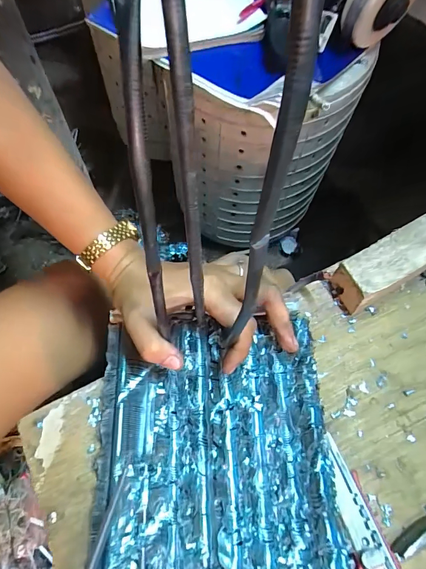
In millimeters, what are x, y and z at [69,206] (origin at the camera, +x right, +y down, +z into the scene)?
(-108, -58, 263)

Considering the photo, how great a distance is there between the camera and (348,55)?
16.58 inches

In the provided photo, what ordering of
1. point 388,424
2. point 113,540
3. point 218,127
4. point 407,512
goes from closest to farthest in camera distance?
1. point 113,540
2. point 407,512
3. point 388,424
4. point 218,127

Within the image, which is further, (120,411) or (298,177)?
(298,177)

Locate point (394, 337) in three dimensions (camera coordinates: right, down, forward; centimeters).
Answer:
(15.6, 4.7, 30.9)

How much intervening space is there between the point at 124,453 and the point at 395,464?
7.95 inches

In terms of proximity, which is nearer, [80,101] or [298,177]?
[298,177]

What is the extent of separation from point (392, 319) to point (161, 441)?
0.731 ft

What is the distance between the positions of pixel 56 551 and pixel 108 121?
3.448 ft

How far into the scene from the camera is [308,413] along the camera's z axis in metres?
0.254

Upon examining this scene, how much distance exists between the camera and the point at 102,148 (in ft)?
3.630

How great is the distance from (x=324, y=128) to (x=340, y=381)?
1.067 feet

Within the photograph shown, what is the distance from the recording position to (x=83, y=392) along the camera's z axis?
0.288 meters

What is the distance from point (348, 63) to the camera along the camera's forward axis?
1.389 feet

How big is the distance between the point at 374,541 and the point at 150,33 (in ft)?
1.677

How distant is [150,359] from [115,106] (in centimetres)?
70.3

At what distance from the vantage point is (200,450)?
250 millimetres

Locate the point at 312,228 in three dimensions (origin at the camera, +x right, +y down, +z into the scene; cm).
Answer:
(22.3, -12.5, 81.8)

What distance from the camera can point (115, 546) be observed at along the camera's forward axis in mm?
220

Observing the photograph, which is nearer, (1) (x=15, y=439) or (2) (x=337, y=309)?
(2) (x=337, y=309)

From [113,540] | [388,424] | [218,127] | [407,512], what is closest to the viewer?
[113,540]

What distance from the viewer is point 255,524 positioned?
0.229 meters

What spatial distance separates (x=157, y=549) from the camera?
0.220 metres
